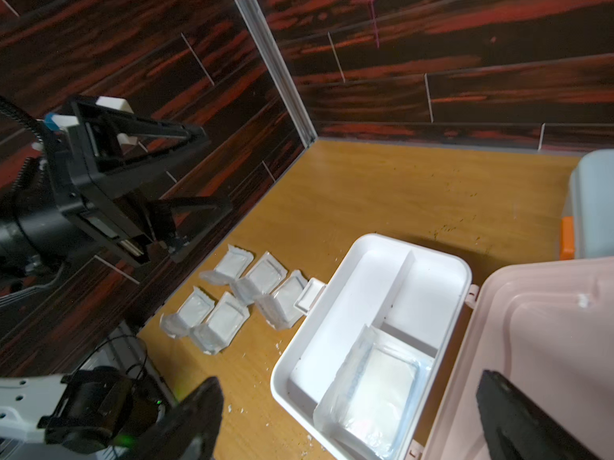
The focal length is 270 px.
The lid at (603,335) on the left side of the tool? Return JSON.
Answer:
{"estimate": false}
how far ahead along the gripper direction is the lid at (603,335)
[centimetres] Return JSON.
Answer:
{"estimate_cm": 8.3}
